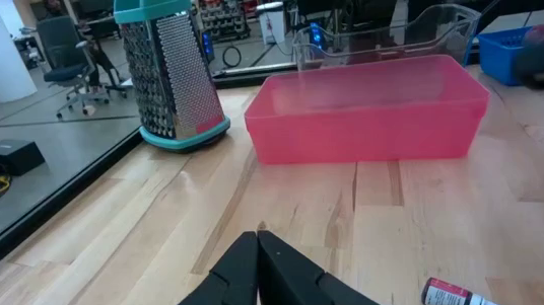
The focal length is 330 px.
<question>Tapping the pink tray @ (397, 109) on its left edge sends it which way, toward the centre or away from the centre of the image?</question>
<answer>away from the centre</answer>
<question>When the red squeeze bottle @ (446, 297) is dragged toward the photo's centre, which side of it leads, left or right?</question>
<answer>left</answer>
<question>The red squeeze bottle @ (446, 297) would fall on which page of a book spread, right or left, if the image is printed mirrored?</question>
<answer>left</answer>
